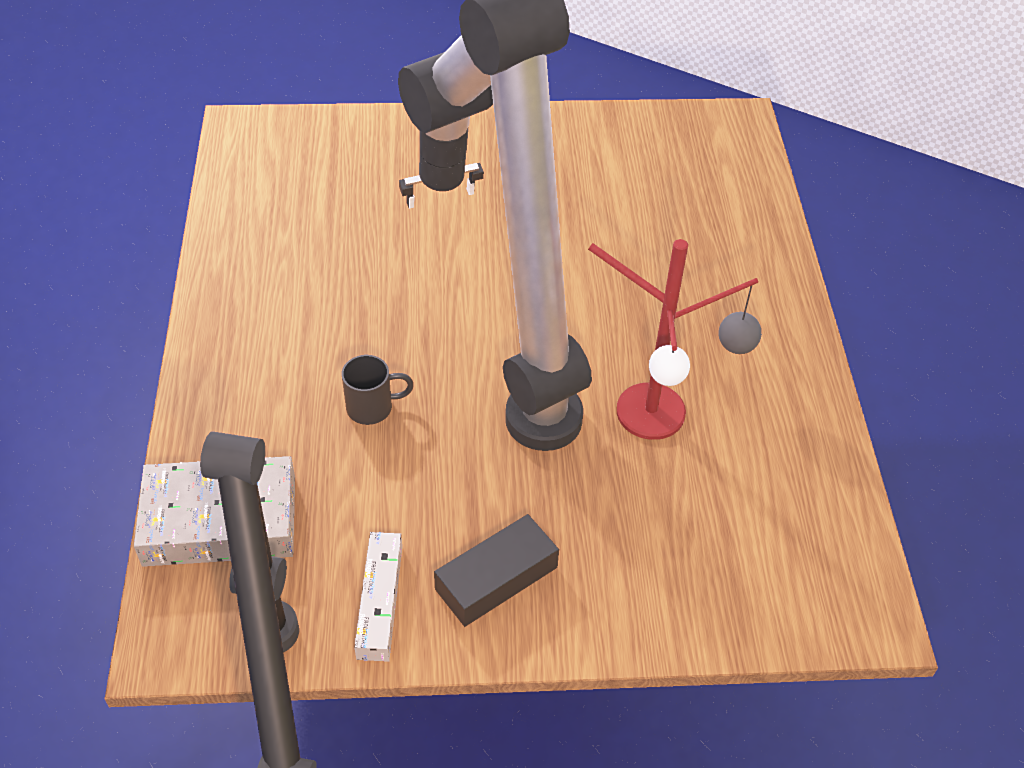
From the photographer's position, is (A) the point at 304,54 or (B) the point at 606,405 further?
(A) the point at 304,54

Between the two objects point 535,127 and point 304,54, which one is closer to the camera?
point 535,127

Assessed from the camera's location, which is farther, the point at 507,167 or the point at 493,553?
the point at 493,553

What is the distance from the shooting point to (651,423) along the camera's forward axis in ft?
6.356

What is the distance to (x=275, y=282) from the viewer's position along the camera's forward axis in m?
2.133

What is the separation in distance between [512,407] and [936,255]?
183.4 centimetres

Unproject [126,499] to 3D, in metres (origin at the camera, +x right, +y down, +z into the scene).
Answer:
(-0.865, 0.259, 2.749)

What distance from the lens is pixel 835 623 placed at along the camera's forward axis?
5.693 feet

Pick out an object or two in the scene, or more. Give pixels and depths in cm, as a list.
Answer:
- mug [373,399]: 189.5 cm
- ball [740,333]: 188.5 cm

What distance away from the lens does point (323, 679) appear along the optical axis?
1.663m

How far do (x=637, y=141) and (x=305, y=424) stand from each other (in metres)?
0.909

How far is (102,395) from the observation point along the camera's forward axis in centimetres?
293.6

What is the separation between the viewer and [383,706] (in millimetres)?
2451

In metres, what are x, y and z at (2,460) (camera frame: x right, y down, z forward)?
(-1.168, 0.175, 2.809)

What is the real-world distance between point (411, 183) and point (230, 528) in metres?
0.687

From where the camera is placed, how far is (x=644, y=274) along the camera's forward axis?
2.166 m

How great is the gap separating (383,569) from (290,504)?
6.87 inches

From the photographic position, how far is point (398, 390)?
1.986 meters
